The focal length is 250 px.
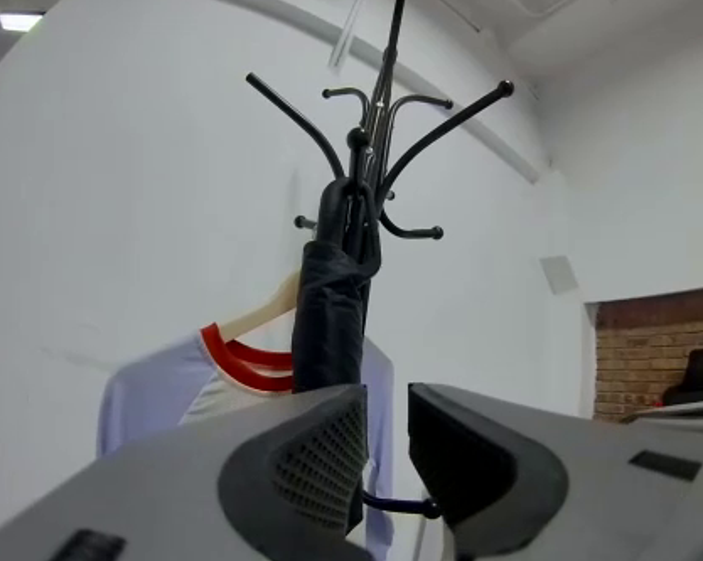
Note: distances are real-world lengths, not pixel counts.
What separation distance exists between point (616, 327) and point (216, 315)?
1.80 metres

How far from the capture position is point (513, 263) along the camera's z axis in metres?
1.03

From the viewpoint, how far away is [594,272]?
1.01 m

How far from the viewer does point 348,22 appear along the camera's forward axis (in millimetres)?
725

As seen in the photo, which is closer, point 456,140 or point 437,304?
point 437,304

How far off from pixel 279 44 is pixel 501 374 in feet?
4.89

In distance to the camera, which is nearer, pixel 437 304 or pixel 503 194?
pixel 437 304

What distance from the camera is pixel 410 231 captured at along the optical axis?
0.36 m

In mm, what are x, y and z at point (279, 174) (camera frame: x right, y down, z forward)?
(-189, -265, 608)

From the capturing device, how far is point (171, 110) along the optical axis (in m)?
0.51

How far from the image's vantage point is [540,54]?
1226mm

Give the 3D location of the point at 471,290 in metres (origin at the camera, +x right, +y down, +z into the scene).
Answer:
(0.443, 0.044, 0.881)

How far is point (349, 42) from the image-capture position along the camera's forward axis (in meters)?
0.72

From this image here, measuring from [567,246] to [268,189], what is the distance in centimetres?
147.4

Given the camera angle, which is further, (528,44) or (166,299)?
(528,44)

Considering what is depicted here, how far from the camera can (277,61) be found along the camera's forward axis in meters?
0.64

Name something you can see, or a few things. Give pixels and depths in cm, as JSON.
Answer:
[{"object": "umbrella", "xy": [329, 304], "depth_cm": 21.6}]

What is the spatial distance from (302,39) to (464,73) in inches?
35.64
